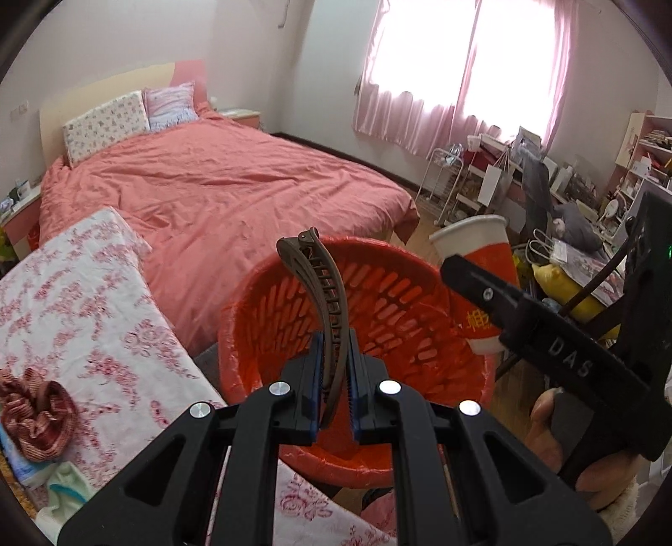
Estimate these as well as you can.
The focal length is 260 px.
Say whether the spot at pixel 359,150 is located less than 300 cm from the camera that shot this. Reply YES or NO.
YES

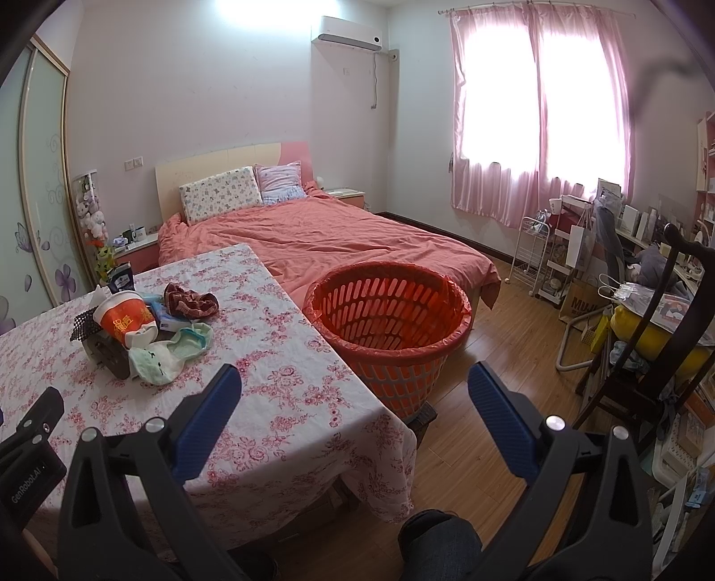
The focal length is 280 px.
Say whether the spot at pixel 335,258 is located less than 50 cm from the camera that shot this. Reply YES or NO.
NO

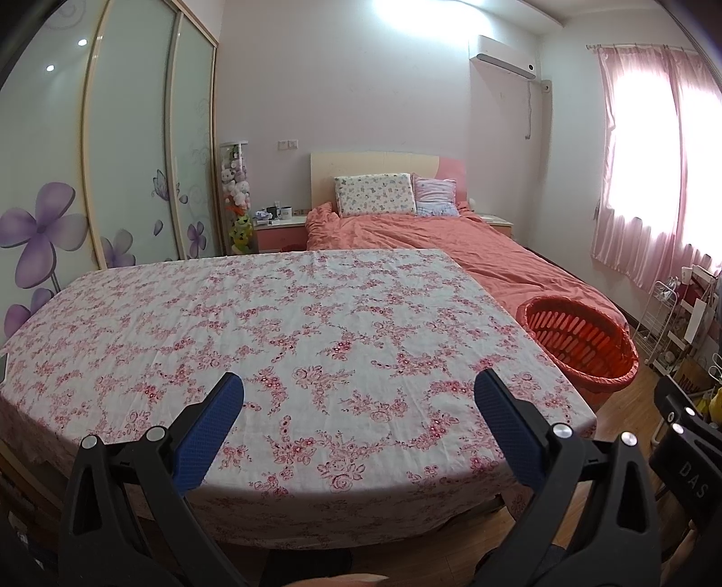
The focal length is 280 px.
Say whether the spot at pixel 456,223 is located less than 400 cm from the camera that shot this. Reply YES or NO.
YES

